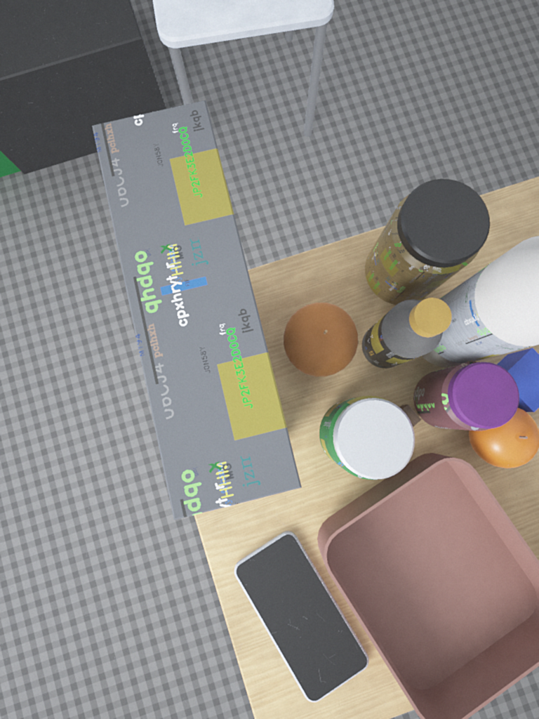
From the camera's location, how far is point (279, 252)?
144.0cm

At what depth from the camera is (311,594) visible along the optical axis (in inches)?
17.51

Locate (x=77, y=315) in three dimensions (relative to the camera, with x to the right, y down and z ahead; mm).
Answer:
(-638, -146, 1414)

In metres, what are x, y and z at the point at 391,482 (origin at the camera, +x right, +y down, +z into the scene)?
(0.127, 0.128, 0.445)

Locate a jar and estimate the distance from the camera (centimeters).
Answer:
(368, 437), 37.2 centimeters

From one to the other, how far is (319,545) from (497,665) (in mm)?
203

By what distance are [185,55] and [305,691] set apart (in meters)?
1.832

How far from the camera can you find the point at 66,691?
126.3 cm

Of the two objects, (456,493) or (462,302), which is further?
(456,493)

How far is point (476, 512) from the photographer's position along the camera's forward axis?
0.460 metres

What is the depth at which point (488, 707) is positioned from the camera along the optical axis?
125.4cm

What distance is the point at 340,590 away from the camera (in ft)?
1.317

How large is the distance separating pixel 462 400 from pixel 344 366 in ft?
0.380

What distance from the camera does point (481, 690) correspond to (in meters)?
0.401

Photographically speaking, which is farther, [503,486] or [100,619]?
[100,619]

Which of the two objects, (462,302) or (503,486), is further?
(503,486)

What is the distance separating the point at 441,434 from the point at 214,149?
39.1 cm

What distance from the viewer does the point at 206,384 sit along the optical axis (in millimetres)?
194
